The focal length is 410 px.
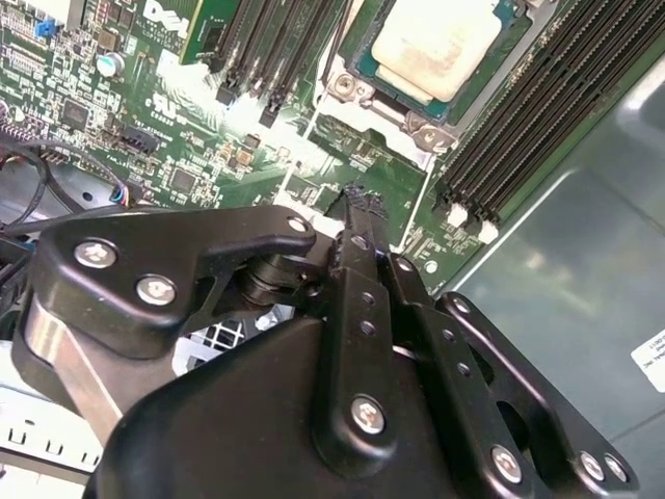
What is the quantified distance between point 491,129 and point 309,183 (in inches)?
3.68

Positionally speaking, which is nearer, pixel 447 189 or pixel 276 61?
pixel 276 61

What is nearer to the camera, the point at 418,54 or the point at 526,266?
the point at 418,54

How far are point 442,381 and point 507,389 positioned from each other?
0.104 ft

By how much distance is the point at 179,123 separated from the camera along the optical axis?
201 mm

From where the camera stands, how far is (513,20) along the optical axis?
0.553ft

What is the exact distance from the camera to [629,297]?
14.6 centimetres

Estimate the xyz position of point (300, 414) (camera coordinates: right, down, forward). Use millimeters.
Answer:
(-5, 26, 65)

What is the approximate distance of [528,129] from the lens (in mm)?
196

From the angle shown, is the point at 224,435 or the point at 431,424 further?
the point at 431,424

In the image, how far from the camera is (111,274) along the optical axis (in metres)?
0.07

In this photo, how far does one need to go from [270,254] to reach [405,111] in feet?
0.38

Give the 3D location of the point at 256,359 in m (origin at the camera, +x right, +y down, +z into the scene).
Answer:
(-0.013, 0.019, 0.071)

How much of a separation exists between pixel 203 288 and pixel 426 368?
0.172ft

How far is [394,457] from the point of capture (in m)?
0.07

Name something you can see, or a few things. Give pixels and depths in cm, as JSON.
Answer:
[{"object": "cpu", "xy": [434, 44], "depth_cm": 17.1}]

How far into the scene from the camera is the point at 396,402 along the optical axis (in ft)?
0.23

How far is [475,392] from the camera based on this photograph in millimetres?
80
